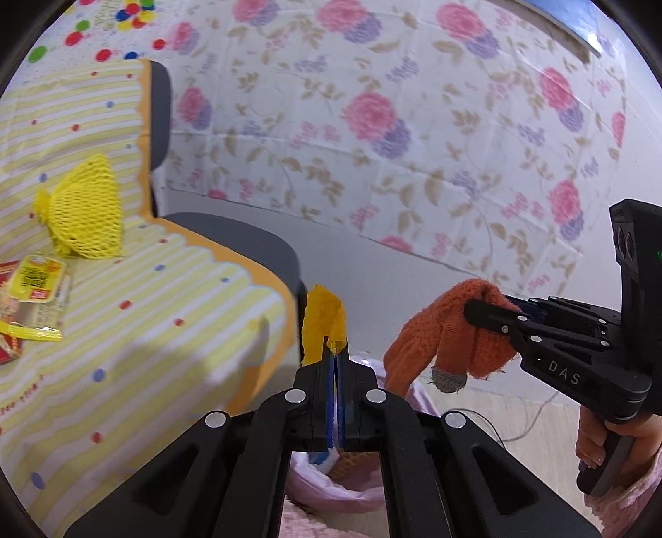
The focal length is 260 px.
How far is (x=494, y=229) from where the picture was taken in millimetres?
487

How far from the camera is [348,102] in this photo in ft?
1.43

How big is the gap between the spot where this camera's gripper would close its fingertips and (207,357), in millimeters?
129

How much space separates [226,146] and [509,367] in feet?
3.57

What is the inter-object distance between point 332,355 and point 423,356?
12.2 cm

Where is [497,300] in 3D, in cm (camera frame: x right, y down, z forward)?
(12.0, 1.3, 15.8)

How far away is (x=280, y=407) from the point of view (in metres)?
0.07

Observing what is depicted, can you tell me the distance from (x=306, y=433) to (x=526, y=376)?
0.98 m

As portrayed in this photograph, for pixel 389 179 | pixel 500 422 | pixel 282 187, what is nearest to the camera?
pixel 389 179

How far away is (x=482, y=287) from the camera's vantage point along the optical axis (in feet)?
0.54

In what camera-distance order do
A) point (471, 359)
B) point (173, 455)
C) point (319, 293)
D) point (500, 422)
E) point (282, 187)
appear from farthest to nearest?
point (500, 422)
point (282, 187)
point (471, 359)
point (319, 293)
point (173, 455)

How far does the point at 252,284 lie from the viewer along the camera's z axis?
0.914 feet

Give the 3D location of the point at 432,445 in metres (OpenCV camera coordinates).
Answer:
(0.030, 0.050, 0.062)

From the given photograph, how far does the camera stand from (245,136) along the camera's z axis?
526 millimetres

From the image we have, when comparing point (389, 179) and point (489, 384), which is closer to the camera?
point (389, 179)

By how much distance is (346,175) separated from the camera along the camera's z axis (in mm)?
523

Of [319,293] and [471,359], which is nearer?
[319,293]

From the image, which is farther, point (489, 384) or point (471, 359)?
point (489, 384)

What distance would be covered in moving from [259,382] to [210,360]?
0.06m

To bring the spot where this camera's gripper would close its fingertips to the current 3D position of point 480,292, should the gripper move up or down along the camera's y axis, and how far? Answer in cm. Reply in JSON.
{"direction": "up", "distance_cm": 2.7}

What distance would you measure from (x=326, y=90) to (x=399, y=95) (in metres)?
0.15

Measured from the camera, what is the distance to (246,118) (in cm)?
50.1

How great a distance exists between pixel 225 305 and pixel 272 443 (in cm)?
21.4

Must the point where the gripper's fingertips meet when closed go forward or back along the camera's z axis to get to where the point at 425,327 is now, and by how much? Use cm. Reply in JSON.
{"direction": "forward", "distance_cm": 6.5}

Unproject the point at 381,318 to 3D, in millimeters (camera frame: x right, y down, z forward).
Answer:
(135, 103, 700)

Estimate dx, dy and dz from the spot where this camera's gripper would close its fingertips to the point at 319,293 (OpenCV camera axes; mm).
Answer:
(-7, -28, 17)

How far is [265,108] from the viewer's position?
479 millimetres
